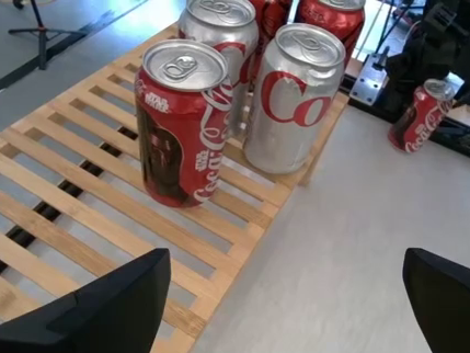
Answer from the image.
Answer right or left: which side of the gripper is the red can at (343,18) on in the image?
Right
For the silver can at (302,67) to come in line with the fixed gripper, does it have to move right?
No
